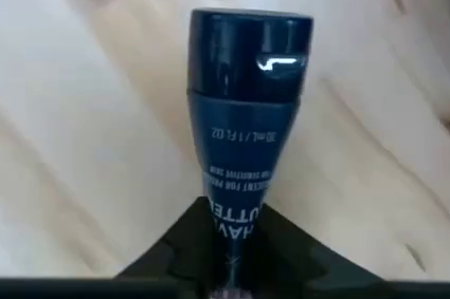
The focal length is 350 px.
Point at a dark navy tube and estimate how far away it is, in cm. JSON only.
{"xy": [248, 109], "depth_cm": 7.2}
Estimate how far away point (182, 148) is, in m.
0.121
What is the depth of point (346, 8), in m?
0.113
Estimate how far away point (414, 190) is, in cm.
12.2
